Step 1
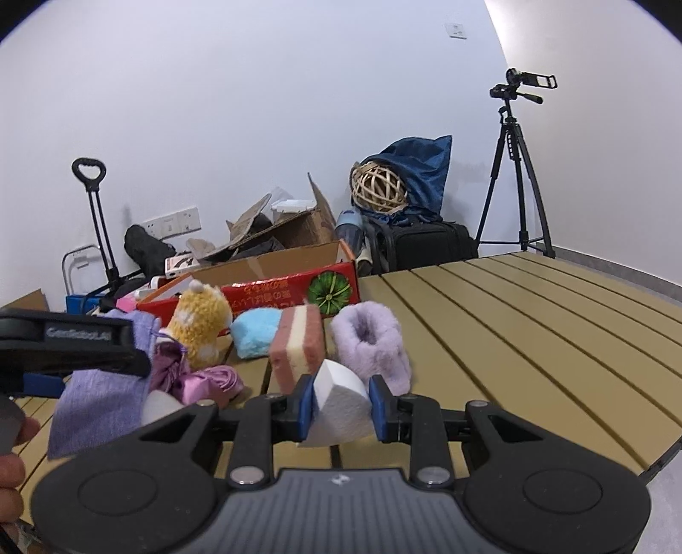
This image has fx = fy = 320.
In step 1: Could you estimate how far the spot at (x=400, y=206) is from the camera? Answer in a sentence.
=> I'd estimate 0.965 meters.
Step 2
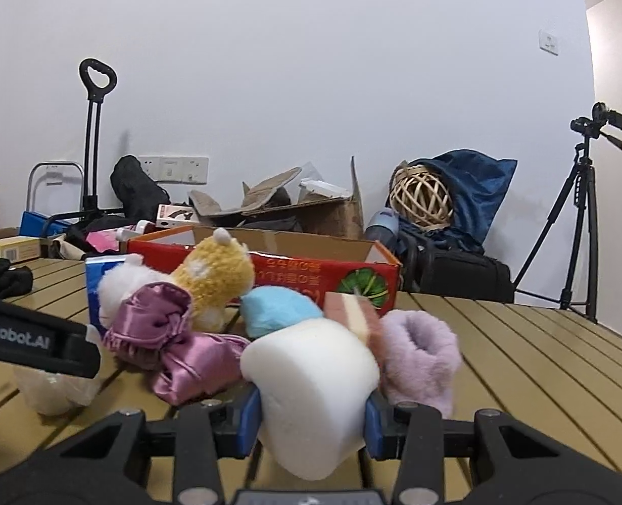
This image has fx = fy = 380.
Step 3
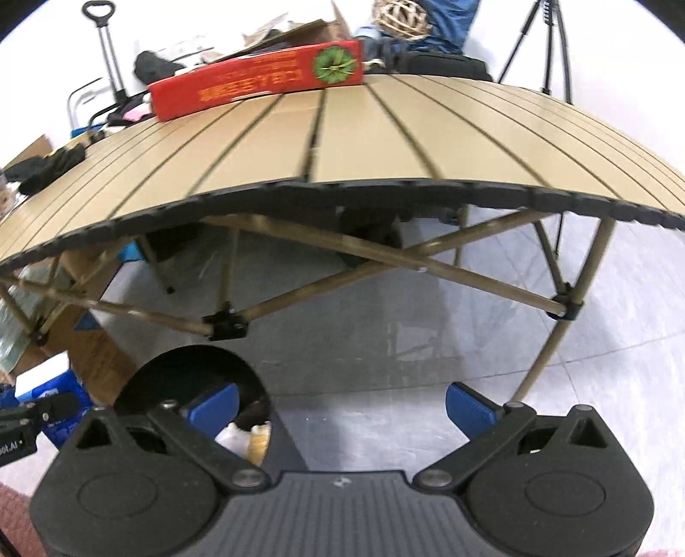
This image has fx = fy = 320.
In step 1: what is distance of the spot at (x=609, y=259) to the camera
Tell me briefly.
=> Estimated at 1.657 meters.
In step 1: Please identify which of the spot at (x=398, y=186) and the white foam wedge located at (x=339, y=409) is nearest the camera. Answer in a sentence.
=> That would be the white foam wedge located at (x=339, y=409).
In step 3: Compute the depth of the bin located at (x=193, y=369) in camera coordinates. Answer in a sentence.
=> Its depth is about 0.379 meters.
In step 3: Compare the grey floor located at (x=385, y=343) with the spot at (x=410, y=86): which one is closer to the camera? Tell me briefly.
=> The spot at (x=410, y=86), it seems.
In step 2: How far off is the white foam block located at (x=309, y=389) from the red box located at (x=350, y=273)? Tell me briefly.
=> Around 0.310 meters, point to point.
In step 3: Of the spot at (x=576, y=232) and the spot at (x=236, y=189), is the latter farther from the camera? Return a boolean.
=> false
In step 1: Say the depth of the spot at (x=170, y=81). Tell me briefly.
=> Maybe 0.887 meters.
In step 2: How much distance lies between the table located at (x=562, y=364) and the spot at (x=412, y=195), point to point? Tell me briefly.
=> Estimated: 0.750 meters.
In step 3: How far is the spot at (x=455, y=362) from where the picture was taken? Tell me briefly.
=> Looks like 0.633 meters.
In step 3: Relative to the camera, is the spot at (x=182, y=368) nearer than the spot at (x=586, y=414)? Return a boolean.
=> false
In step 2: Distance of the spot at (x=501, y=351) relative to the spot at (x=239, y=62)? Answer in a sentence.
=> It's about 1.159 meters.
